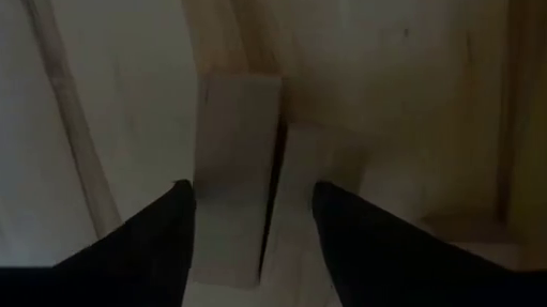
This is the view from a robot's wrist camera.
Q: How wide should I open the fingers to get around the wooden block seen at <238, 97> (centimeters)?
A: 2.3 cm
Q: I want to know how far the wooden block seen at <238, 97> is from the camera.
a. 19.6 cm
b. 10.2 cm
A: b
